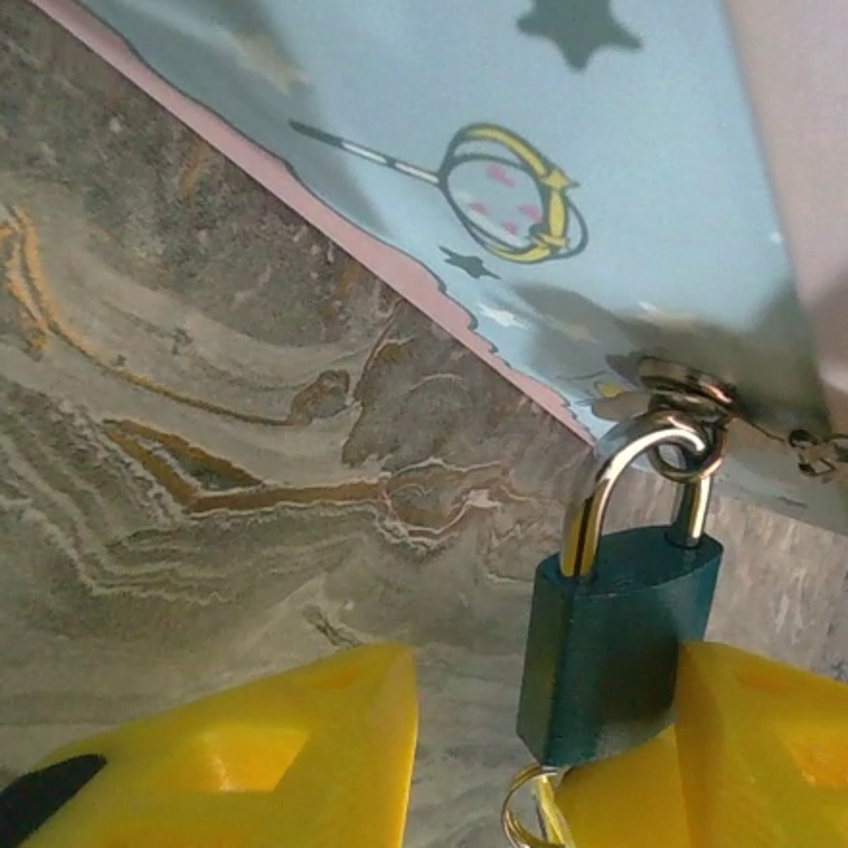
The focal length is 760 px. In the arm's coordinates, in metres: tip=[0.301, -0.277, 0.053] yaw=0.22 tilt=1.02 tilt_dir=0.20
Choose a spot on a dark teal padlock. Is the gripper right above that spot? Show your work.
Dark teal padlock: pixel (615, 640)
Where the gripper would land: (322, 577)
Error right in the picture ≈ -0.001 m
Error up in the picture ≈ 0.011 m (measured in the arm's xy plane; from this camera angle, the point appears below the landing spot)
Picture right, in the arm's axes = (cos(yaw), sin(yaw)) = (cos(0.22), sin(0.22)) = (0.976, 0.218)
Picture up, in the arm's axes = (-sin(yaw), cos(yaw)) = (-0.218, 0.976)
Move = error right * picture right + error up * picture up = -0.001 * (0.976, 0.218) + 0.011 * (-0.218, 0.976) = (-0.003, 0.011) m
New position = tip + move = (0.301, -0.277) + (-0.003, 0.011) = (0.298, -0.266) m
Length of the move = sqrt((-0.003)^2 + 0.011^2) = 0.011 m
Lined up (within 0.02 m)? 0.011 < 0.02, so yes
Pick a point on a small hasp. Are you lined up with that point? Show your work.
Small hasp: pixel (696, 390)
Where the gripper would land: (322, 577)
Error right in the picture ≈ 0.016 m
Error up in the picture ≈ 0.035 m
Picture right, in the arm's axes = (cos(yaw), sin(yaw)) = (cos(0.22), sin(0.22)) = (0.976, 0.218)
Picture up, in the arm's axes = (-sin(yaw), cos(yaw)) = (-0.218, 0.976)
Move = error right * picture right + error up * picture up = 0.016 * (0.976, 0.218) + 0.035 * (-0.218, 0.976) = (0.008, 0.038) m
New position = tip + move = (0.301, -0.277) + (0.008, 0.038) = (0.309, -0.239) m
Length of the move = sqrt(0.008^2 + 0.038^2) = 0.039 m
Lined up (within 0.02 m)? 0.039 >= 0.02, so no
